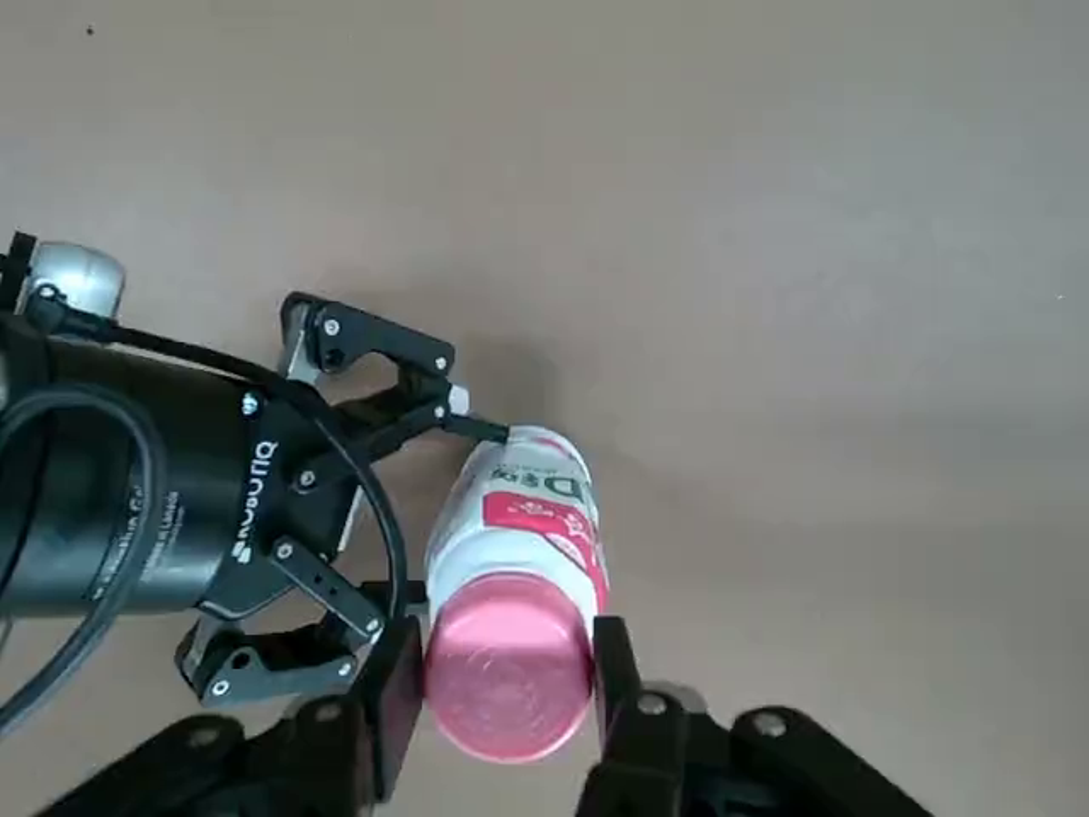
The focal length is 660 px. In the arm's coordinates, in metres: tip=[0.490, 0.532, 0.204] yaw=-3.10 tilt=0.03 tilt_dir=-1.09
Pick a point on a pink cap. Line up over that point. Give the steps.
Pink cap: at (507, 651)
Going straight down, the gripper lands at: (510, 642)
Offset right in the picture ~ 0.000 m
Offset up in the picture ~ 0.003 m
Picture right, in the arm's axes = (cos(yaw), sin(yaw)) = (cos(-3.10), sin(-3.10)) = (-0.999, -0.042)
Picture up, in the arm's axes = (-sin(yaw), cos(yaw)) = (0.042, -0.999)
Move = offset right * picture right + offset up * picture up = 0.000 * (-0.999, -0.042) + 0.003 * (0.042, -0.999) = (0.000, -0.003) m
New position = tip + move = (0.490, 0.532) + (0.000, -0.003) = (0.490, 0.529) m
Distance to move = sqrt(0.000**2 + (-0.003)**2) = 0.003 m
Already lined up (within 0.02 m)? 0.003 < 0.02, so yes
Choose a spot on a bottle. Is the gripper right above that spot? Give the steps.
Bottle: at (516, 560)
Going straight down, the gripper lands at: (510, 642)
Offset right in the picture ~ 0.001 m
Offset up in the picture ~ 0.016 m
Picture right, in the arm's axes = (cos(yaw), sin(yaw)) = (cos(-3.10), sin(-3.10)) = (-0.999, -0.042)
Picture up, in the arm's axes = (-sin(yaw), cos(yaw)) = (0.042, -0.999)
Move = offset right * picture right + offset up * picture up = 0.001 * (-0.999, -0.042) + 0.016 * (0.042, -0.999) = (0.000, -0.016) m
New position = tip + move = (0.490, 0.532) + (0.000, -0.016) = (0.490, 0.516) m
Distance to move = sqrt(0.000**2 + (-0.016)**2) = 0.016 m
Lined up (within 0.02 m)? 0.016 < 0.02, so yes
